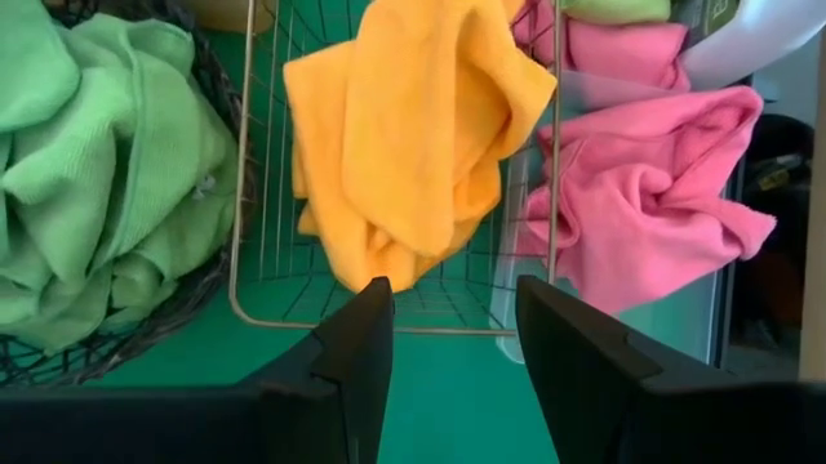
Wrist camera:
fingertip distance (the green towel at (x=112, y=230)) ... 10.2 in
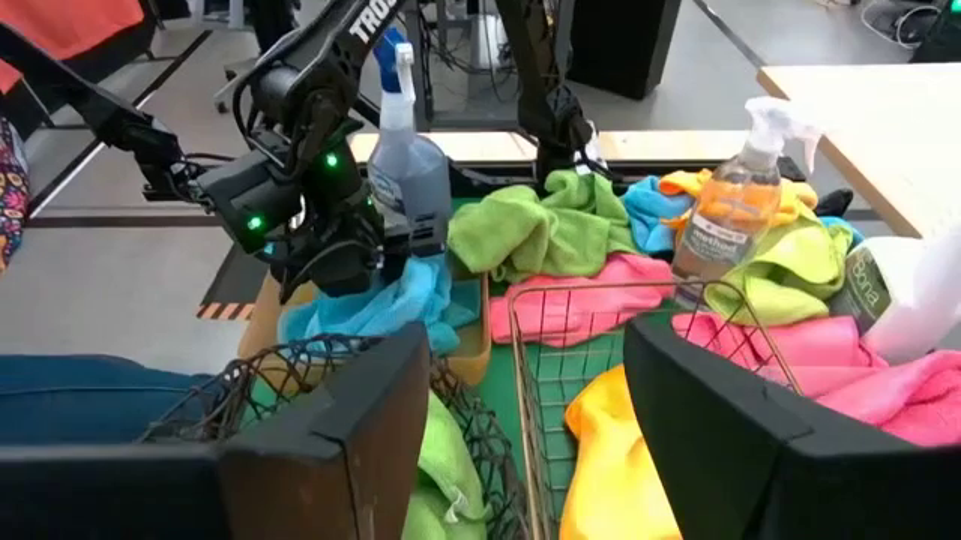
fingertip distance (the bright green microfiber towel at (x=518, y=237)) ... 17.0 in
